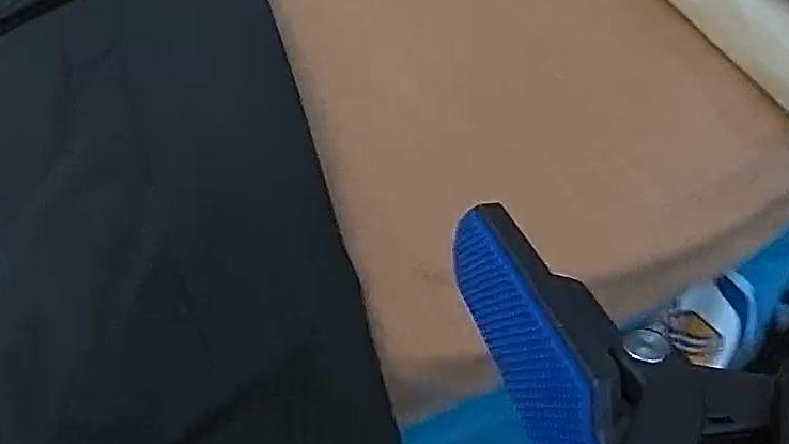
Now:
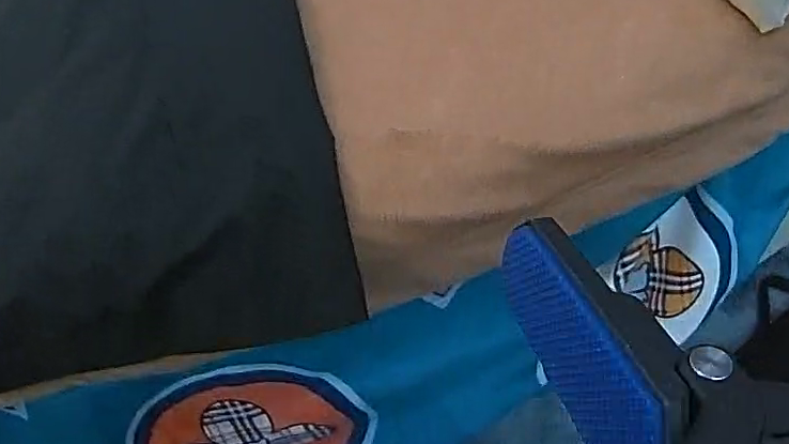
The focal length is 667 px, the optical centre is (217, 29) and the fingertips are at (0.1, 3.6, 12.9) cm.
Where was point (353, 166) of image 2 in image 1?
[380, 302]
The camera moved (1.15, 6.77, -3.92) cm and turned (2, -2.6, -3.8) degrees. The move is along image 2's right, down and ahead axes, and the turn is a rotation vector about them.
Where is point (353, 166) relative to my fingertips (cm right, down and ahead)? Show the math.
Match in image 1: (380, 302)
Lens distortion: too large to triangulate
Depth ≈ 30.4 cm
Right of the camera ≈ 6.4 cm
Down from the camera ≈ 6.4 cm
Offset = (right, down, depth) - fingertips = (6.4, 6.4, 30.4) - (0.1, 3.6, 12.9) = (6.3, 2.8, 17.5) cm
Is that point where the fingertips would close? no
